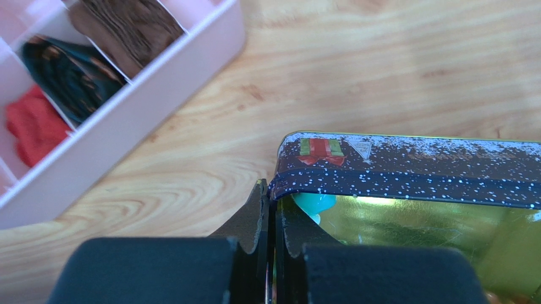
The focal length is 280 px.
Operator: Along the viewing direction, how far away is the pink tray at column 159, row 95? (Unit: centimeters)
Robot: 23.6
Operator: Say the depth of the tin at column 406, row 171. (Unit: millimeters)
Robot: 105
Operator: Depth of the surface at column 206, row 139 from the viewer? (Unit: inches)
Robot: 11.0
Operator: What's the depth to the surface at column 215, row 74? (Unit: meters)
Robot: 0.286
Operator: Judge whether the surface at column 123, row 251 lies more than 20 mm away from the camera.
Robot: Yes
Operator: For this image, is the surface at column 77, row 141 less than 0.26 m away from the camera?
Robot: Yes
